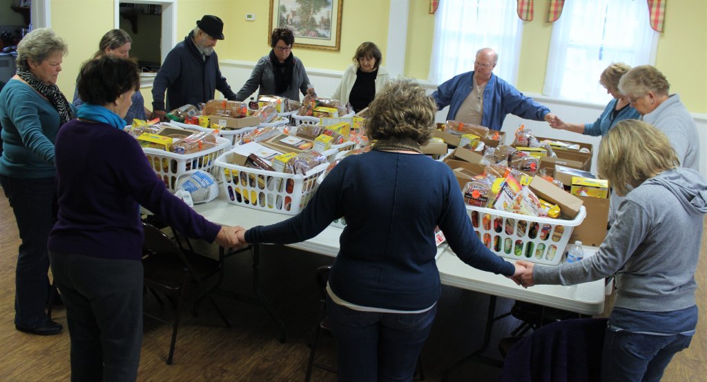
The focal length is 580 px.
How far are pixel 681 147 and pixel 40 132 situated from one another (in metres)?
3.02

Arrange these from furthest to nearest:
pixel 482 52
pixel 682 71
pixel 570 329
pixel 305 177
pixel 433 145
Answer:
1. pixel 682 71
2. pixel 482 52
3. pixel 433 145
4. pixel 305 177
5. pixel 570 329

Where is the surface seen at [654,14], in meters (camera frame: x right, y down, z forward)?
(3.37, -1.98, 6.48)

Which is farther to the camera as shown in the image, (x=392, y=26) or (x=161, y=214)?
(x=392, y=26)

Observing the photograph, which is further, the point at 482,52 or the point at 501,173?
the point at 482,52

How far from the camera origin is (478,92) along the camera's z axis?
470 centimetres

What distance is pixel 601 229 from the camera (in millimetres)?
2453

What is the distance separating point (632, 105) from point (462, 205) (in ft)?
6.29

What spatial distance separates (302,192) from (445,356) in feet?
3.81

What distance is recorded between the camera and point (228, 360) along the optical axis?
2791 mm

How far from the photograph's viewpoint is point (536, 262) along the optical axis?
2336 millimetres

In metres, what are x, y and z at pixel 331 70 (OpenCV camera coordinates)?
(-0.30, -1.66, 8.01)

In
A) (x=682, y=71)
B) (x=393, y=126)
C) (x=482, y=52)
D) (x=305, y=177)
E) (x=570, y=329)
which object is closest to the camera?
(x=393, y=126)

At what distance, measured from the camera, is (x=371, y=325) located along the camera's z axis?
1.73 meters

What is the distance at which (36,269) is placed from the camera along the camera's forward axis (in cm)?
282

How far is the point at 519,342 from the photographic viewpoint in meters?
2.07

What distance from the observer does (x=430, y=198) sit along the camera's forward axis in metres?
1.63

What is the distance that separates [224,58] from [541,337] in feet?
24.4

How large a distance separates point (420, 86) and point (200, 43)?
10.3 feet

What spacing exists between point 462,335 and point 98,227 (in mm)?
2102

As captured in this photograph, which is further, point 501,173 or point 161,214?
point 501,173

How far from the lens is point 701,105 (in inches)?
261

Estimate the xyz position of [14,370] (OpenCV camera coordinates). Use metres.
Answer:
(-1.51, 0.80, 2.58)
